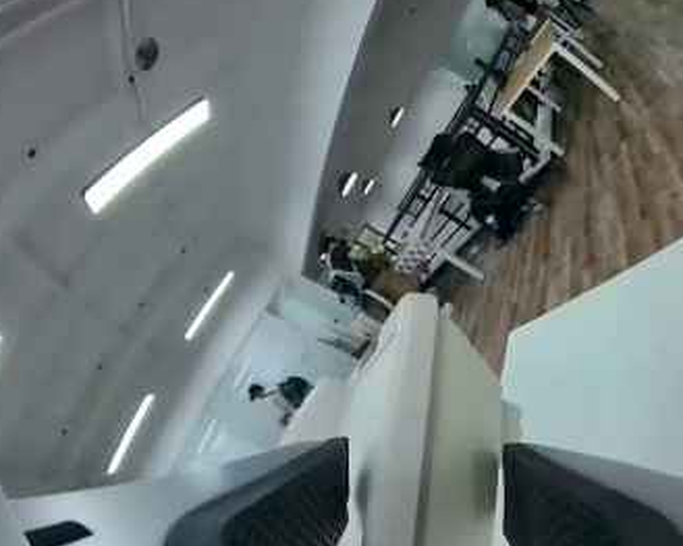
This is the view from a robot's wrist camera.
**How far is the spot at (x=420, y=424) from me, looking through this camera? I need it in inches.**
3.7 in

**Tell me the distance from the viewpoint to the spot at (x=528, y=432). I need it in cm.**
40.1 cm

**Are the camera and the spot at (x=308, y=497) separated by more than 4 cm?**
yes

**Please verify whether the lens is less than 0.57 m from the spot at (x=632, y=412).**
yes

